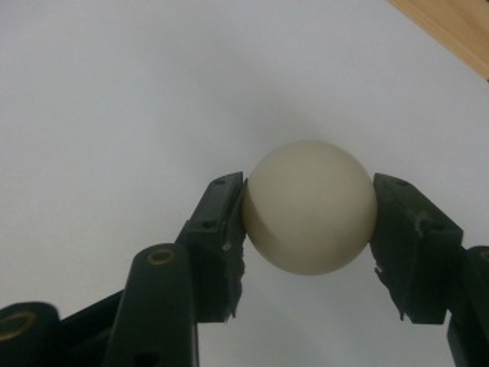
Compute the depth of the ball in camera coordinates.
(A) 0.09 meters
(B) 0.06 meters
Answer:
A
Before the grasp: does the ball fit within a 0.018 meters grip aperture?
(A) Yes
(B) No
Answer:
B
